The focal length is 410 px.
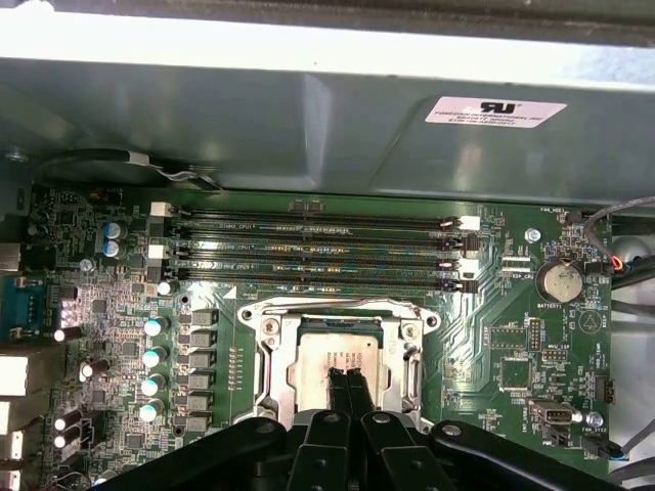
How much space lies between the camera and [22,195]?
6.62 inches

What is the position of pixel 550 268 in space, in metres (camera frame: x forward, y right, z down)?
(0.208, 0.116, 0.008)

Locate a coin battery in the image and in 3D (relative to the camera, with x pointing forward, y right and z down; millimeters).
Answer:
(559, 277), at (208, 121, 13)

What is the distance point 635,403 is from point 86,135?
304 mm

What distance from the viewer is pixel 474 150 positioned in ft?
0.441

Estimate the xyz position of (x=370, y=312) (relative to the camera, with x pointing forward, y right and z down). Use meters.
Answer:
(0.209, 0.023, 0.031)

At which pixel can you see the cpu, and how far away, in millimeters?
(325, 352), 202 millimeters

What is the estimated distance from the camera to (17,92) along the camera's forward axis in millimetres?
109

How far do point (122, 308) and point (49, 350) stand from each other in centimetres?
3.7

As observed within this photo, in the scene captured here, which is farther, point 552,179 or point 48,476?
point 48,476

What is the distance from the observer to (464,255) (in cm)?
19.8

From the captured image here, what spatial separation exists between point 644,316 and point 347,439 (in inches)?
8.72

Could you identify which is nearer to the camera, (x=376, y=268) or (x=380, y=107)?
(x=380, y=107)

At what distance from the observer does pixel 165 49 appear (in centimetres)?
6.0

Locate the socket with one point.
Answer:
(268,352)

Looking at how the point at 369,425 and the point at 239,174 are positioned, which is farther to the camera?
the point at 239,174

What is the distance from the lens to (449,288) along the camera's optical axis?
0.664ft

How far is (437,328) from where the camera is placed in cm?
21.1

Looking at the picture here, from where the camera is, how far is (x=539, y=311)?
0.699ft

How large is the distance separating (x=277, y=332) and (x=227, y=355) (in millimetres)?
29
